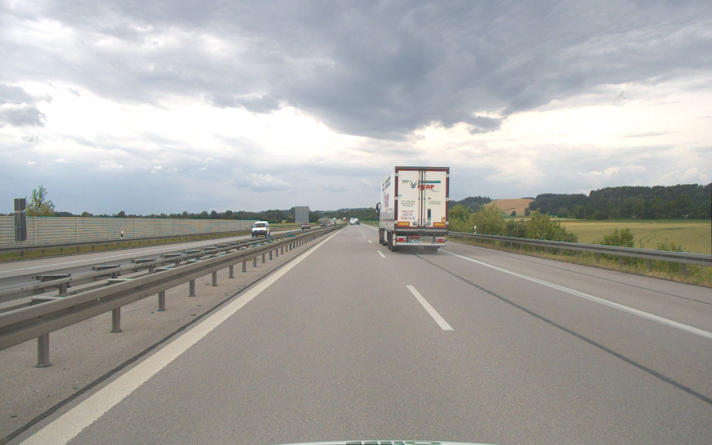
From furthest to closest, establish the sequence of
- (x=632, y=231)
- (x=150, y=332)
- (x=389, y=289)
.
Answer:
(x=632, y=231)
(x=389, y=289)
(x=150, y=332)

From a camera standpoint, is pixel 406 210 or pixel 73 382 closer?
pixel 73 382

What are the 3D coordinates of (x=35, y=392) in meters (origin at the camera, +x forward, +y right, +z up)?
(5.32, -2.90, -1.47)

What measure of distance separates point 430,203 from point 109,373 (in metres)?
22.4

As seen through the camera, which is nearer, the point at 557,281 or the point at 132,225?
the point at 557,281

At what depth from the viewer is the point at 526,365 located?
641cm

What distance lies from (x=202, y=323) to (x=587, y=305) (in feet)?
22.5

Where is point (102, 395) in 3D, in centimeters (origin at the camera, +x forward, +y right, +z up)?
(520, -225, -146)

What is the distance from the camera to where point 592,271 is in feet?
61.9

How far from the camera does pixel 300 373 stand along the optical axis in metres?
5.94

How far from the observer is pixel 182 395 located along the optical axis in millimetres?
5233

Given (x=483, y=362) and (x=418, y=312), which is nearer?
(x=483, y=362)

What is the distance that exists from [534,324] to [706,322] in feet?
9.35

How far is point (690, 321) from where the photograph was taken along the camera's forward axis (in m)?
9.40

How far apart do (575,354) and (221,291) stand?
26.5 feet

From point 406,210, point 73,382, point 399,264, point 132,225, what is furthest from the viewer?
point 132,225

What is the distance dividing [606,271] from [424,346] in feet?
43.8

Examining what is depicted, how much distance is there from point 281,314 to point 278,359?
10.4ft

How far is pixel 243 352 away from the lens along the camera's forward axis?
22.7ft

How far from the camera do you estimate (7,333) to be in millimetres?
5016

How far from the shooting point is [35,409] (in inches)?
189

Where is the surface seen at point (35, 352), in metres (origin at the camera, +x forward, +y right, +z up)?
(7.00, -3.82, -1.49)

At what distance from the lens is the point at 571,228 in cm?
3402
